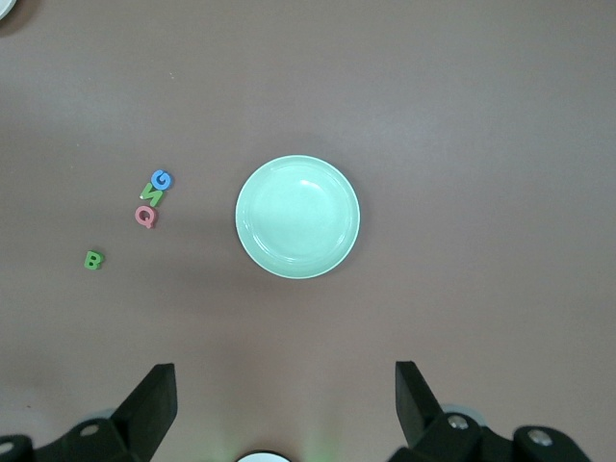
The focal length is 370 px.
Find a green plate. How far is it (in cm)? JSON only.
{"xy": [296, 218], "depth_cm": 61.6}
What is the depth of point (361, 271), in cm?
63.0
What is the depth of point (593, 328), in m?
0.630
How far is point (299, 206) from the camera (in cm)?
61.3
